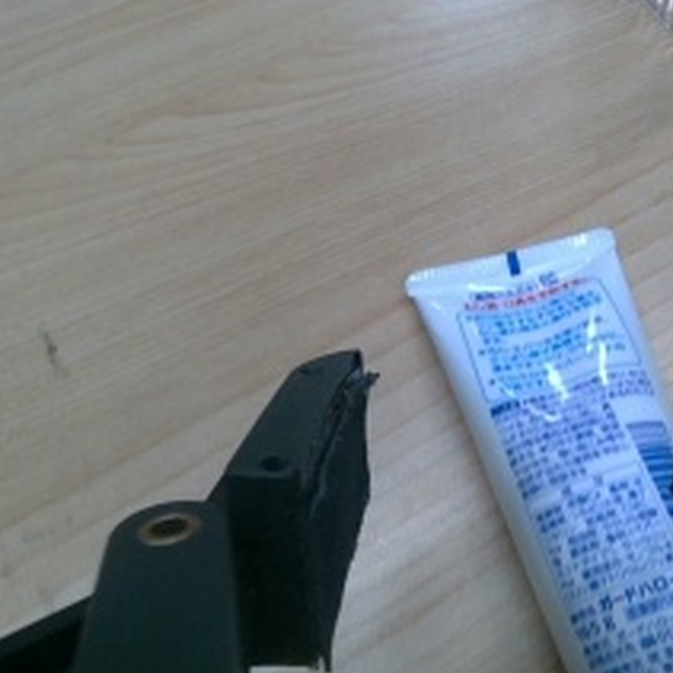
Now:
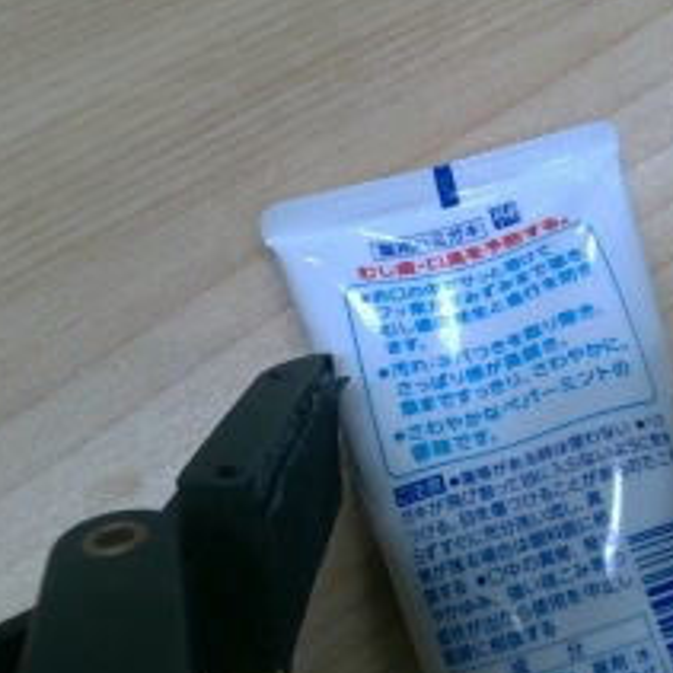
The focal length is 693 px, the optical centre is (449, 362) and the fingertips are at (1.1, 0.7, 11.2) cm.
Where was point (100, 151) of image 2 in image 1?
[311, 248]
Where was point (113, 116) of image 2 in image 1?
[319, 230]
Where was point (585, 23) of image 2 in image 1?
[591, 182]
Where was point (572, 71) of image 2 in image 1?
[586, 206]
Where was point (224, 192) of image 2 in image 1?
[382, 270]
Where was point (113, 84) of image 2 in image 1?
[319, 214]
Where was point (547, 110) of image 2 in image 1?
[571, 226]
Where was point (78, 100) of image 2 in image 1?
[299, 222]
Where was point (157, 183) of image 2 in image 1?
[343, 265]
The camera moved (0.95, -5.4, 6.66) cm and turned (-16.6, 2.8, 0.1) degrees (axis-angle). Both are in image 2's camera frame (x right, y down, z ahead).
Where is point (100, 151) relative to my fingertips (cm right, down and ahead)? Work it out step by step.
Match in image 1: (311, 248)
Lens distortion: small
Corrected for the turn = (311, 248) rotated by (16.6, -2.8, -0.1) degrees = (259, 22)
Disparity in x = 259 − 100 = 159 px
Pixels from centre = 259 − 449 = -190 px
Depth = (focal length × move right − pixels from centre × move ahead) / disparity = (693 × 0.95 − (-190) × 6.66) / 159 = (658.35 − (-1265.4)) / 159 = 1923.75 / 159 = 12.1 cm
Right of the camera = (x − centre x) × depth / focal length = (100 − 449) × 12.1 / 693 = -6.1 cm
Down from the camera = (y − centre y) × depth / focal length = (151 − 362) × 12.1 / 693 = -3.7 cm
From the fingertips = (right, down, depth) − fingertips = (-6.1, -3.7, 12.1) − (1.1, 0.7, 11.2) = (-7.2, -4.4, 0.9) cm
Between the fingers? no
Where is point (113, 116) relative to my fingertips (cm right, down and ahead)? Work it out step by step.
Match in image 1: (319, 230)
Lens distortion: small
Corrected for the turn = (319, 230) rotated by (16.6, -2.8, -0.1) degrees = (267, 0)
Disparity in x = 267 − 113 = 154 px
Pixels from centre = 267 − 449 = -182 px
Depth = (focal length × move right − pixels from centre × move ahead) / disparity = (693 × 0.95 − (-182) × 6.66) / 154 = (658.35 − (-1212.12)) / 154 = 1870.47 / 154 = 12.1 cm
Right of the camera = (x − centre x) × depth / focal length = (113 − 449) × 12.1 / 693 = -5.9 cm
Down from the camera = (y − centre y) × depth / focal length = (116 − 362) × 12.1 / 693 = -4.3 cm
From the fingertips = (right, down, depth) − fingertips = (-5.9, -4.3, 12.1) − (1.1, 0.7, 11.2) = (-7.0, -5.0, 0.9) cm
Between the fingers? no
